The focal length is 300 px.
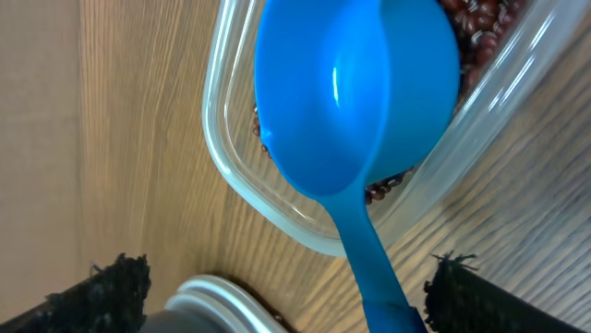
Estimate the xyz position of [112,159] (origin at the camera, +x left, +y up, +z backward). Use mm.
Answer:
(225, 7, -371)

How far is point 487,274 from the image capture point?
0.567ft

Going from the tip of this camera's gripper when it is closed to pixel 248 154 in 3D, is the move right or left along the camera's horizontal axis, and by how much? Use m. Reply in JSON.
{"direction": "left", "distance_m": 0.036}

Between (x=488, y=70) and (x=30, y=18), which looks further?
(x=30, y=18)

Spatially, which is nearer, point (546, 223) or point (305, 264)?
point (546, 223)

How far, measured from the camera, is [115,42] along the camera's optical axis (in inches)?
12.03

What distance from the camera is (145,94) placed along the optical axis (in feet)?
0.991

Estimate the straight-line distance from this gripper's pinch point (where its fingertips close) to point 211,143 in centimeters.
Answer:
8.7

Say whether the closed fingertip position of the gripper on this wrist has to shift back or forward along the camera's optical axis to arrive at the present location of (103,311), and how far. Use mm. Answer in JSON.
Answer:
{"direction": "back", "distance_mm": 21}

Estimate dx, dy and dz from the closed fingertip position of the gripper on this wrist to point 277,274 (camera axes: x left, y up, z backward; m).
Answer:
(0.014, -0.062, -0.170)

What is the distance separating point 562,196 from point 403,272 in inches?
3.87

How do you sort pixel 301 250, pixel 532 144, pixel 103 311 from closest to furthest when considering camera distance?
pixel 103 311
pixel 532 144
pixel 301 250

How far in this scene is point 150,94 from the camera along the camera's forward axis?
29.8 centimetres

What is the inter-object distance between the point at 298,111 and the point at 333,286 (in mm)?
153

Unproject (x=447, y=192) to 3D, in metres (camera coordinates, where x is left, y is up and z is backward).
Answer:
(-0.090, -0.016, -0.173)

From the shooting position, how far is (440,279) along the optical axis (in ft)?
0.301

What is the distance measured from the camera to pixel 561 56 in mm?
133

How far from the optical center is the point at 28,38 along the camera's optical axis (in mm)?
310

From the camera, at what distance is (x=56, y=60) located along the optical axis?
342 mm

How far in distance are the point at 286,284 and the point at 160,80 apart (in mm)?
222

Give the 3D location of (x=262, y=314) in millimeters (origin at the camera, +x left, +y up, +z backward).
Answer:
(27, -135, -268)

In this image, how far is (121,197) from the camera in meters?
0.384

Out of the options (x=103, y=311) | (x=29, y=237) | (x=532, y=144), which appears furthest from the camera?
(x=29, y=237)

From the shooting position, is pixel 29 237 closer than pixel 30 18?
No

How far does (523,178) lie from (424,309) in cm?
10.6

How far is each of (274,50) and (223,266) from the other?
0.779ft

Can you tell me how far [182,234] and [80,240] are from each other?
29.2 cm
